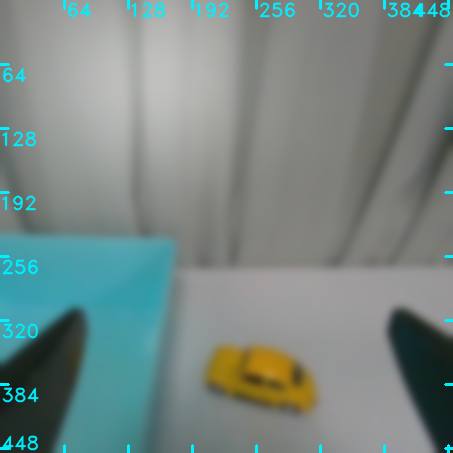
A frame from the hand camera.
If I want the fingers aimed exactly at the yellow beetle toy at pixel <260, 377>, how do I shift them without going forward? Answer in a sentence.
The alignment correction needed for the yellow beetle toy at pixel <260, 377> in the tool frame is 0.049 metres right and 0.217 metres down.
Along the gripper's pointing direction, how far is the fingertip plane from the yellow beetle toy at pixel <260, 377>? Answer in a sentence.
The fingertips would draw even with the yellow beetle toy at pixel <260, 377> after a forward move of 0.153 metres.
